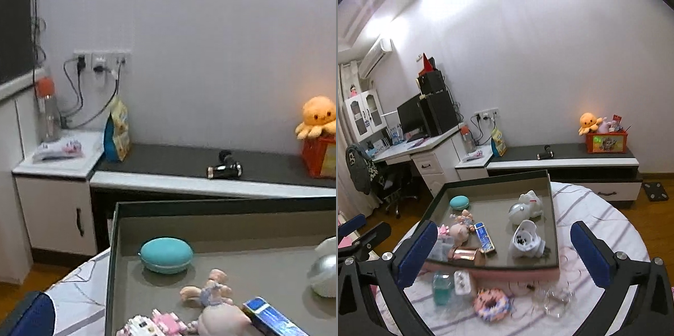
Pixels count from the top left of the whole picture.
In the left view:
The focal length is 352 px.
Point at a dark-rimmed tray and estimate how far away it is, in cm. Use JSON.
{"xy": [234, 207], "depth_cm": 38.4}
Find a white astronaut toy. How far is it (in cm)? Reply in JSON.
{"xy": [333, 267], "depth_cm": 30.4}
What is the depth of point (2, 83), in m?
1.063
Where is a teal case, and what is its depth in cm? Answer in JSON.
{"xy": [167, 254], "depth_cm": 33.7}
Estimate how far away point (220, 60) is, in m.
1.282
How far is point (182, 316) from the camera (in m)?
0.302
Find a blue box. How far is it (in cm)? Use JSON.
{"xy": [279, 324], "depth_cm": 27.8}
